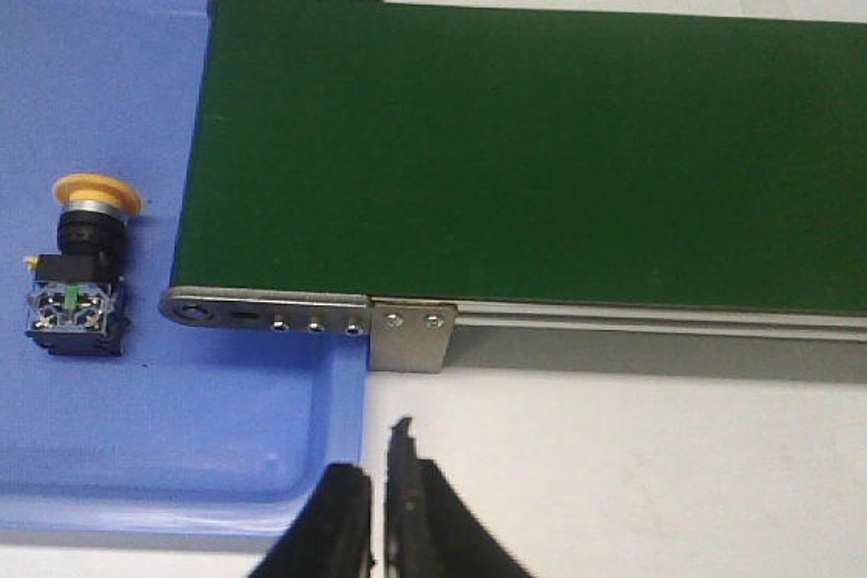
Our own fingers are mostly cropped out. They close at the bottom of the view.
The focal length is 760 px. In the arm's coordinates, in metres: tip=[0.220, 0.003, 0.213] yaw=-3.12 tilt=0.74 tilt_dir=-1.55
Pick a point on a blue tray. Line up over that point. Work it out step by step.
Blue tray: at (205, 432)
Going straight down, the gripper lands at: (377, 555)
Error right in the image ≈ -0.069 m
Error up in the image ≈ 0.071 m
Image right, in the arm's axes = (cos(yaw), sin(yaw)) = (cos(-3.12), sin(-3.12)) = (-1.000, -0.022)
Image up, in the arm's axes = (-sin(yaw), cos(yaw)) = (0.022, -1.000)
Move = error right × image right + error up × image up = -0.069 × (-1.000, -0.022) + 0.071 × (0.022, -1.000) = (0.071, -0.069) m
Target = tip + move = (0.220, 0.003) + (0.071, -0.069) = (0.291, -0.066) m
Length of the move = √(0.071² + (-0.069)²) = 0.099 m
Lined up already (within 0.02 m)? 0.099 ≥ 0.02, so no
